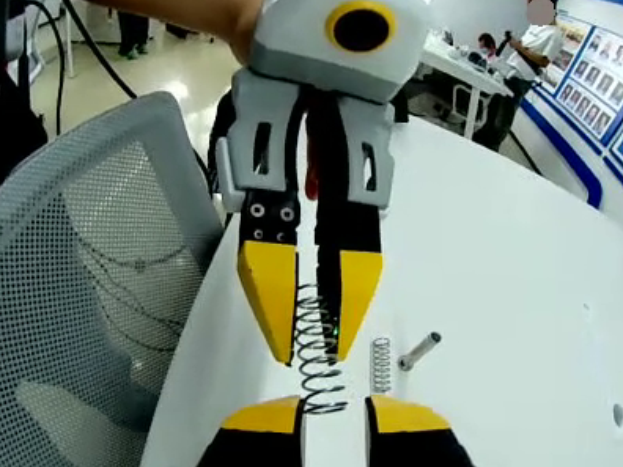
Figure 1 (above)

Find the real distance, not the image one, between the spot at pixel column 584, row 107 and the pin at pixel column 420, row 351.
3.45 m

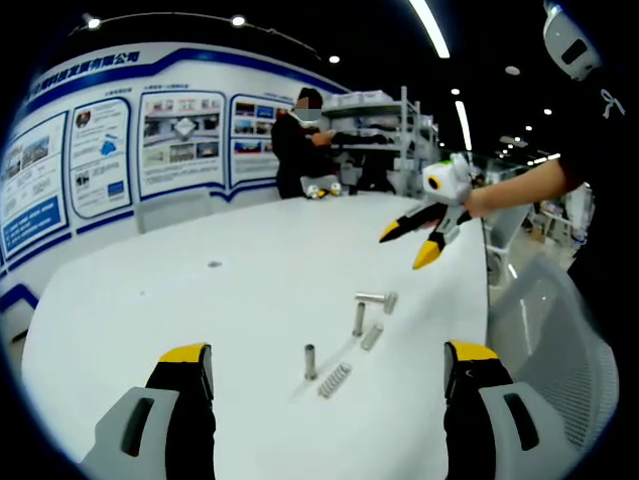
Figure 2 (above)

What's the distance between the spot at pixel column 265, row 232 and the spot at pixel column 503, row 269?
1.23 m

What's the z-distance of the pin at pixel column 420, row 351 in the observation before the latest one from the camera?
0.26 m

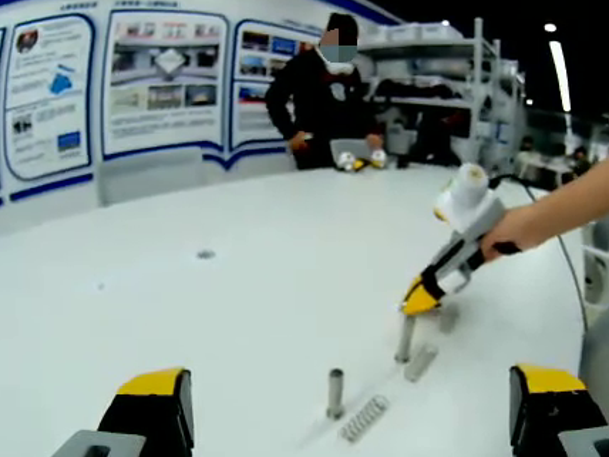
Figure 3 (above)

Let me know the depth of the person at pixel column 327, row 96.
1.45 m

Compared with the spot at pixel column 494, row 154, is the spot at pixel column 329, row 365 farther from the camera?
No

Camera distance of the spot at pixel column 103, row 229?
0.66 m

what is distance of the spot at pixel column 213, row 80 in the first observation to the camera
2.39 m

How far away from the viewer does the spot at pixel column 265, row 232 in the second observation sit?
0.75 m

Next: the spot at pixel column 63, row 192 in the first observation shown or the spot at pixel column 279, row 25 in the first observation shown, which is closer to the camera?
The spot at pixel column 279, row 25 in the first observation shown

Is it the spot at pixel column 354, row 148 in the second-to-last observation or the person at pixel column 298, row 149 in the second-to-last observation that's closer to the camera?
The person at pixel column 298, row 149 in the second-to-last observation

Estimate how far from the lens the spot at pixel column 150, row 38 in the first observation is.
2.95 m

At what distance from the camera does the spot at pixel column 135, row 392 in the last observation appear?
0.08 m

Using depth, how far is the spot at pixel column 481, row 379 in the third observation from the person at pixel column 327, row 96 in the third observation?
1.47 m

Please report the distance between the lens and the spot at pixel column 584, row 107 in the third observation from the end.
2.22 m

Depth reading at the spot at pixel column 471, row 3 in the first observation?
3.22 m

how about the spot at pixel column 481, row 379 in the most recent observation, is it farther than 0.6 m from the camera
No

